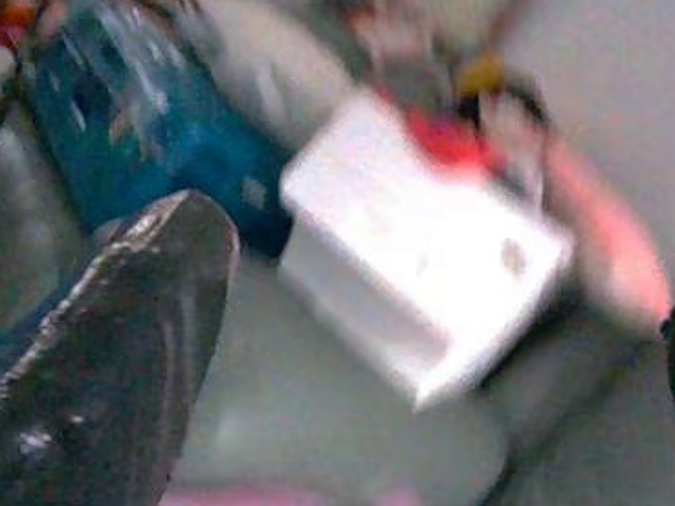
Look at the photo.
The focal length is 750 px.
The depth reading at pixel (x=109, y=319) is 71 millimeters.
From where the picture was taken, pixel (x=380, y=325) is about 926 millimeters away.
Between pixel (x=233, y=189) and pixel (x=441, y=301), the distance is 317 millimeters.
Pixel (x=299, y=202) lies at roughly 920 millimeters from the camera.
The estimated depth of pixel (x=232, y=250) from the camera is 101 millimeters.
